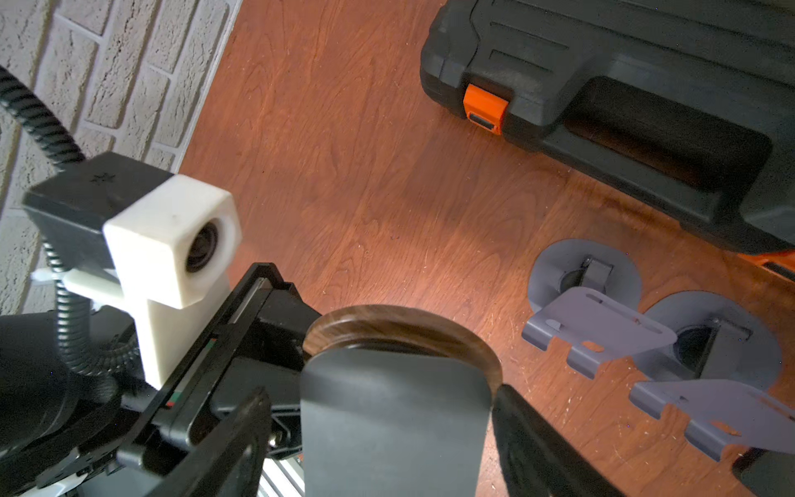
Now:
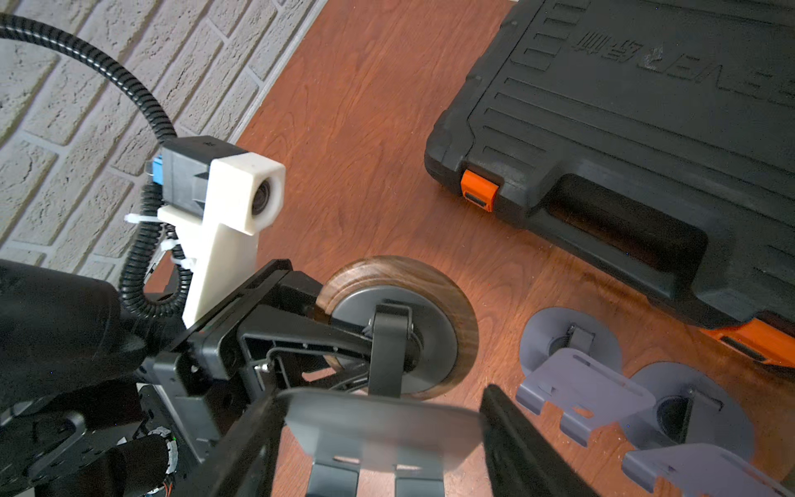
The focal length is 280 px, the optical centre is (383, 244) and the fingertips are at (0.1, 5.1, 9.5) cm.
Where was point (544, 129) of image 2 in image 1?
[568, 17]
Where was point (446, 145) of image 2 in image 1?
[444, 55]
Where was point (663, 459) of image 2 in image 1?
[675, 390]
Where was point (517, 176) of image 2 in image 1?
[531, 86]
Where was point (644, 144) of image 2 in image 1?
[702, 22]
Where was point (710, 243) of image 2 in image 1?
[774, 151]
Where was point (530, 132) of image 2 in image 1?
[549, 24]
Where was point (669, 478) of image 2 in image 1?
[679, 405]
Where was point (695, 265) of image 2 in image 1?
[749, 181]
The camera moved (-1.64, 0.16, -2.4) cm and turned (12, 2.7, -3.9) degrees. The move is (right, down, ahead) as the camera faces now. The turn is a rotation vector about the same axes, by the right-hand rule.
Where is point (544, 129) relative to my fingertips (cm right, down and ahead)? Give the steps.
Same point in image 1: (568, 17)
Lens distortion: small, but non-square pixels can throw off triangulation
Estimated depth ~ 24.6 cm
Right of the camera ~ 14.2 cm
Down from the camera ~ -9.4 cm
Offset = (right, down, depth) - fingertips = (14.2, -9.4, 24.6) - (0.1, 5.1, 9.5) = (14.1, -14.5, 15.1) cm
If I closed now, would that point be between the fingertips? no
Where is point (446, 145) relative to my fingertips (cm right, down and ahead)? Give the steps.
Same point in image 1: (444, 55)
Lens distortion: small
With the camera's turn undone = (444, 55) rotated by (-12, -2.7, 3.9) degrees = (434, 135)
Shift in x = 434 - 446 = -12 px
Pixels from centre = 434 - 383 = 51 px
Depth = (focal length * move right - pixels from centre * move ahead) / shift = (280 * (-1.64) - 51 * (-2.4)) / (-12) = (-459.2 - (-122.4)) / (-12) = -336.8 / (-12) = 28.1 cm
Right of the camera ~ 6.3 cm
Down from the camera ~ -9.2 cm
Offset = (right, down, depth) - fingertips = (6.3, -9.2, 28.1) - (0.1, 5.1, 9.5) = (6.2, -14.3, 18.6) cm
If I closed now, would that point be between the fingertips? no
